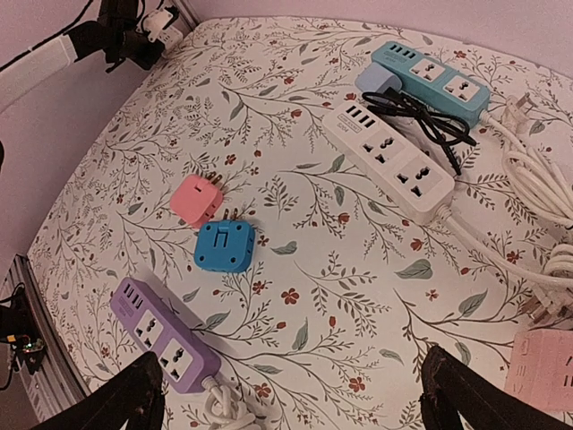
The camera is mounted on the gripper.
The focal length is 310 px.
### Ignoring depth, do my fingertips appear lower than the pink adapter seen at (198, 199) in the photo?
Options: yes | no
yes

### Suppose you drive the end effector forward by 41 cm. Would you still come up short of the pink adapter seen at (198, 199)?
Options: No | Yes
No

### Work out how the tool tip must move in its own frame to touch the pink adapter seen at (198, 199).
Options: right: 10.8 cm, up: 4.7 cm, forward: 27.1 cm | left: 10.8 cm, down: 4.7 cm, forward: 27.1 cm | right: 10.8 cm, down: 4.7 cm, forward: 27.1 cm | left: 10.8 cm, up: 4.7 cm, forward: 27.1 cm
left: 10.8 cm, down: 4.7 cm, forward: 27.1 cm

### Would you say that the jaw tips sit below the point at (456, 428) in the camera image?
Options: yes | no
no

